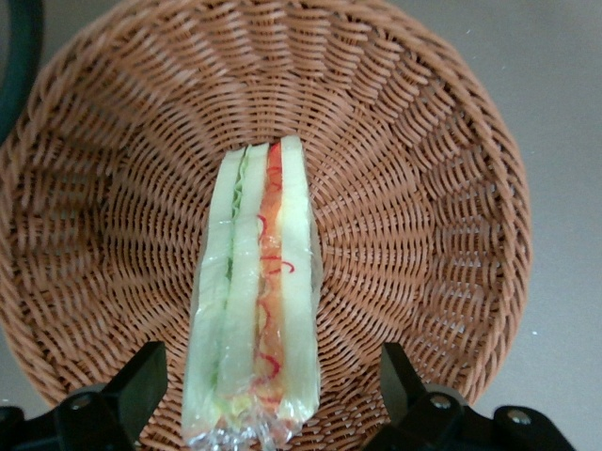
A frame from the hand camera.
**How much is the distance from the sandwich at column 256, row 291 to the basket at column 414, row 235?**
12.5 cm

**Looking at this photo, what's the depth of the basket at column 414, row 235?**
About 23.5 cm.

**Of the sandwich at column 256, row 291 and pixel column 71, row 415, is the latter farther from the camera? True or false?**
false

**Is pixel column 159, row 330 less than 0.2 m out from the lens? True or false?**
false

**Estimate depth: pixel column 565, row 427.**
Close to 27.2 cm.

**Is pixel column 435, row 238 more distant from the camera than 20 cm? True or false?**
true

